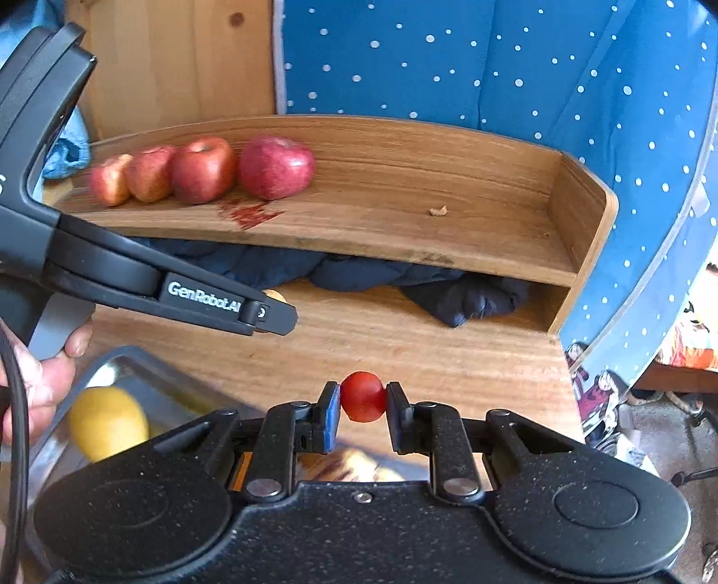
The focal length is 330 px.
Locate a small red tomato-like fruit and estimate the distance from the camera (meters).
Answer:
(362, 396), 0.130 meters

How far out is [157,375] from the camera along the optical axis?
8.45 inches

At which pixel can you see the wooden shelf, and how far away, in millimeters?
(404, 225), 263 millimeters

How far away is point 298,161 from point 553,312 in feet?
0.839

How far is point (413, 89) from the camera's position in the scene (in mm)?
254

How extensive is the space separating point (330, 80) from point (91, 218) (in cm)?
31.0

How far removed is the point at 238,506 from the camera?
0.050 m

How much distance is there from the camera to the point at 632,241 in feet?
0.844

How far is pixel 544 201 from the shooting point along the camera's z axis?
0.950 ft

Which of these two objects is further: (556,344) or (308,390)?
(556,344)

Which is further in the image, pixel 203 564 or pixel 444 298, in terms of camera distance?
pixel 444 298

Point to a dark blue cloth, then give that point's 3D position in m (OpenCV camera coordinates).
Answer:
(404,274), at (0.036, -0.030, 0.287)

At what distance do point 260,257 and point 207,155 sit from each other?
0.365 ft

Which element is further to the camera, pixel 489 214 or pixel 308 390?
pixel 489 214

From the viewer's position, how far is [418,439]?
99 mm

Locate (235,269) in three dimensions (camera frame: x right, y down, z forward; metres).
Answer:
(-0.119, -0.037, 0.298)

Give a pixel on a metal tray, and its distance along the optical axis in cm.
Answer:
(148,373), 21.7 cm

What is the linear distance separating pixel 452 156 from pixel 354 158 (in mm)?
93

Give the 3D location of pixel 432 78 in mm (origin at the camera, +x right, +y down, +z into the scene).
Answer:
(62, -205, 243)

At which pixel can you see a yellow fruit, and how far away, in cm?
(108, 422), 15.0 cm

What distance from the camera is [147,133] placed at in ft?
0.985

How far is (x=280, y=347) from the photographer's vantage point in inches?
10.08
